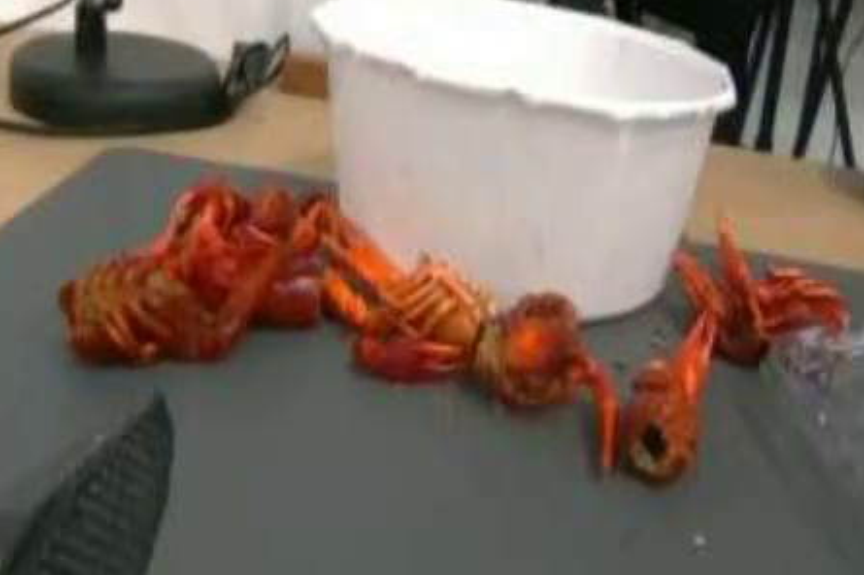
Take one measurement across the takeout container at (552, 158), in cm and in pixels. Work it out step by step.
True size ≈ 18.2 cm
Edges: (333, 115), (694, 187)
Size in the image = sqrt((694 - 333)^2 + (187 - 115)^2) = 368 px
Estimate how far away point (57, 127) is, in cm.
62.3
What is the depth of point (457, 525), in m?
0.327
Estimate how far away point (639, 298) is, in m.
0.486
